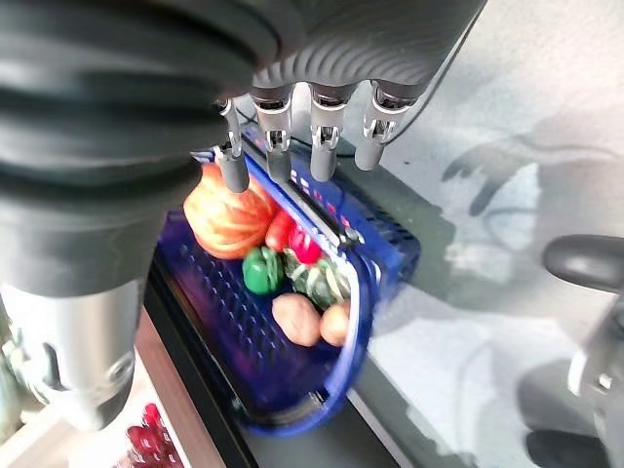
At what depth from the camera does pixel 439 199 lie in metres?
0.544

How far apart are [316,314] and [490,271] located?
30.0 centimetres

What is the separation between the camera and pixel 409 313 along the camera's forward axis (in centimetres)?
61.8

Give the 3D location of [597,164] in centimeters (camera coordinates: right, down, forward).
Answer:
(40.7, -11.9, 42.0)

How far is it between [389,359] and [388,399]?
0.095 m

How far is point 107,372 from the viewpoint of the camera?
0.063 meters

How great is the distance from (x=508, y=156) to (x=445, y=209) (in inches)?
4.59

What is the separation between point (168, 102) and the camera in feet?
0.157

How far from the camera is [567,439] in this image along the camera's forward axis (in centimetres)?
47.4

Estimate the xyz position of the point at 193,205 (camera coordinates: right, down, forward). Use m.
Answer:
(-0.158, -0.071, 0.472)

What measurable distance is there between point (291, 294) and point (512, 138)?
1.369 feet

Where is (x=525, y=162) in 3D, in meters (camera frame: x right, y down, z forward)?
(0.341, -0.134, 0.467)

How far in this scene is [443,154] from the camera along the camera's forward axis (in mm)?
529

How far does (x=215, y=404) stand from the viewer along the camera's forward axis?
0.408 meters

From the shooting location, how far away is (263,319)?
1.718ft

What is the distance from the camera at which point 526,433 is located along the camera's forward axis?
53.3 centimetres

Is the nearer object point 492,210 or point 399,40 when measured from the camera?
point 399,40

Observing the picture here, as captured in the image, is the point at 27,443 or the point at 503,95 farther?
the point at 503,95

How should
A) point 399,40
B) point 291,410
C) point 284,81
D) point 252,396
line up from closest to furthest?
point 399,40
point 284,81
point 291,410
point 252,396

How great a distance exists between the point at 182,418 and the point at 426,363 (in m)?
0.464

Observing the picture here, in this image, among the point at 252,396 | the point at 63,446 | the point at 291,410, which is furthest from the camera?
the point at 63,446

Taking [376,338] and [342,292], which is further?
[376,338]

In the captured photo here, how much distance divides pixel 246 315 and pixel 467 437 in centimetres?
48.3
